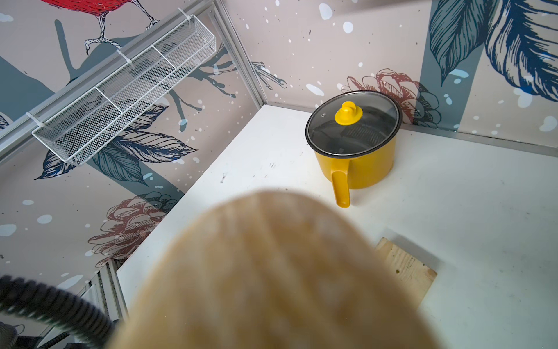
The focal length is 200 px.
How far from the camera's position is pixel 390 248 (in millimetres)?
310

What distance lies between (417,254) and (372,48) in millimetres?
400

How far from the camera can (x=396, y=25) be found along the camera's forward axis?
0.378m

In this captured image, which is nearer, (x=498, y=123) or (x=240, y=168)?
(x=498, y=123)

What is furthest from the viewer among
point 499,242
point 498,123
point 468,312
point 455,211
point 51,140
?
point 51,140

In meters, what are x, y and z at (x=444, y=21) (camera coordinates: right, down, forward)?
(0.286, -0.240, 0.334)

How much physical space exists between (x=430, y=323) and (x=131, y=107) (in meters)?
0.671

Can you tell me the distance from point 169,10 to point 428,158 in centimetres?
73.6

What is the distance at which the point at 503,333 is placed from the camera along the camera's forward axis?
247 millimetres

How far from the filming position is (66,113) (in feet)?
1.392

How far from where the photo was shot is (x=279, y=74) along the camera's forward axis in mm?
668

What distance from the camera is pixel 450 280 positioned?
0.960ft

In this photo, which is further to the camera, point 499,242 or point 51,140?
point 51,140

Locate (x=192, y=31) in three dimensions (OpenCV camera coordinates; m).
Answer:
(-0.239, -0.370, 0.552)

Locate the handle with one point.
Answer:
(272, 272)

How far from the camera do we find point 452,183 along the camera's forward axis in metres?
0.364

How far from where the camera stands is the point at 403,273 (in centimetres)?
28.6

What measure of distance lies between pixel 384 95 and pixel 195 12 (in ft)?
1.750
